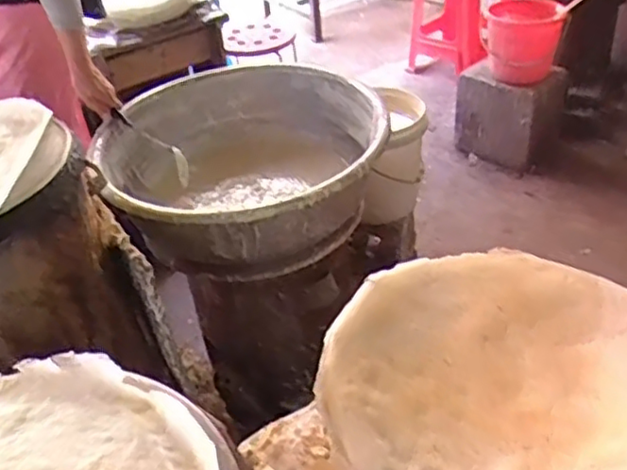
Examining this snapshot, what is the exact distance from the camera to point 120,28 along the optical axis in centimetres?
200.7

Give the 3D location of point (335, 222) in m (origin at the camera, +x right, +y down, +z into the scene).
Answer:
(0.043, -0.025, 1.282)

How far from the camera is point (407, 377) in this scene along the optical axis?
66.9cm

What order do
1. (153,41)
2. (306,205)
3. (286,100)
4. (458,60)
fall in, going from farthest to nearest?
(458,60) → (153,41) → (286,100) → (306,205)

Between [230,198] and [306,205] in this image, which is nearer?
[306,205]

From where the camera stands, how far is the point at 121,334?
45.54 inches

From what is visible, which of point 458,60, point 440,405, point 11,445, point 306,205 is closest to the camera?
point 11,445

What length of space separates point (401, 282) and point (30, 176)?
535 millimetres

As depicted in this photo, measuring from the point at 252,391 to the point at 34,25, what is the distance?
917mm

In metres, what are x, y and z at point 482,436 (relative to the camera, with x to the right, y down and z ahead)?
(0.156, 0.186, 0.616)

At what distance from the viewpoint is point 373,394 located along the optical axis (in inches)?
25.68

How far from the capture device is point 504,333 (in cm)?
70.6

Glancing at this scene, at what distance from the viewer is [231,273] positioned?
1.258 m

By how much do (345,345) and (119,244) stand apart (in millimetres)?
540

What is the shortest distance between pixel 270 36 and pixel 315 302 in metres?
1.323

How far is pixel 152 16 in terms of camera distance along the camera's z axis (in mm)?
2024

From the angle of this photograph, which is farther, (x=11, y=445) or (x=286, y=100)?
(x=286, y=100)

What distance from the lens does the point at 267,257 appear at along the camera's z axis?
121.8 cm

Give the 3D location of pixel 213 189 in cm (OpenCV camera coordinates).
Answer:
(-21.7, -10.0, 145.3)

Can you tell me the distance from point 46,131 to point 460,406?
0.724 meters

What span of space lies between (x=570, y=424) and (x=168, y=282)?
1.497m

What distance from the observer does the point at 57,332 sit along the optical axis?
1.002 m
